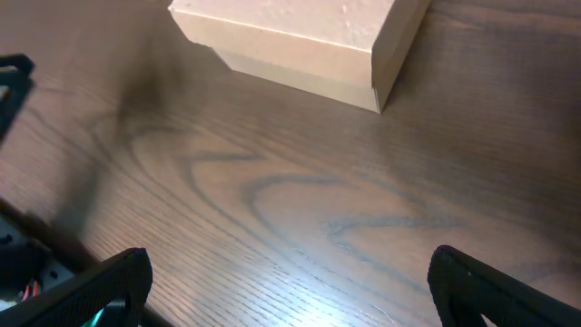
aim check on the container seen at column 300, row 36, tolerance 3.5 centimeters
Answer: No
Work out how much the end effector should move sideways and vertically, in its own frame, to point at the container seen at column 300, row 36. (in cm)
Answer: It's 0.8 centimeters right and 6.6 centimeters up.
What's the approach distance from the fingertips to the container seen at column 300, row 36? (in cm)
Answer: That'd be 15.5 centimeters.
